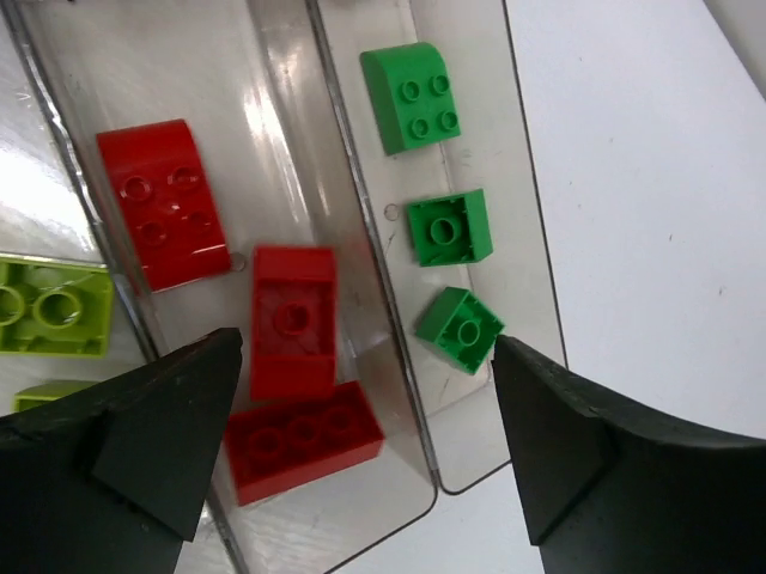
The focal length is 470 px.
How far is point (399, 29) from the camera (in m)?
0.222
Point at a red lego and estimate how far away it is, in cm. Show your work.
Location: (156, 172)
Edge pixels: (140, 126), (192, 280)
Span in pixels = √((192 - 140)² + (280 - 126)²) = 163 px
Real span ≈ 5.9 cm
Distance from the camera = focal length · real span / span in pixels = 470 · 5.9 / 163 = 17.0 cm
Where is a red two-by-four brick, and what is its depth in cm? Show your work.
Location: (296, 286)
Edge pixels: (292, 397), (296, 248)
Span in pixels = √((296 - 292)² + (397 - 248)²) = 149 px
Real span ≈ 6.0 cm
Distance from the camera = focal length · real span / span in pixels = 470 · 6.0 / 149 = 18.9 cm
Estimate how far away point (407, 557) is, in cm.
26.3
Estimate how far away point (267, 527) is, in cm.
22.4
